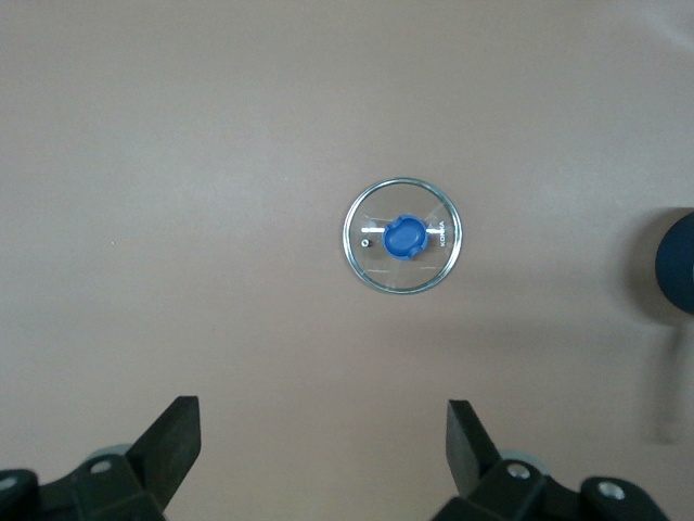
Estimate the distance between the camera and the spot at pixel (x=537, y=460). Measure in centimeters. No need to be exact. 64 cm
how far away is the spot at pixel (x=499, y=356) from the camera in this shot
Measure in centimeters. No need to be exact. 64 cm
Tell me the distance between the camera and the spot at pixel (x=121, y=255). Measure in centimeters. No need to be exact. 65 cm
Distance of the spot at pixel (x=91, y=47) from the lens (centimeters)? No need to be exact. 62 cm
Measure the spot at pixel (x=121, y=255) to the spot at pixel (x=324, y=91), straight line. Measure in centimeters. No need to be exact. 40 cm
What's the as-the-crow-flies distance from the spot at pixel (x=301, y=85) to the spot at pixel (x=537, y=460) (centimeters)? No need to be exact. 67 cm
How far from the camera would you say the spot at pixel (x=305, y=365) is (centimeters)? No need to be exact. 65 cm
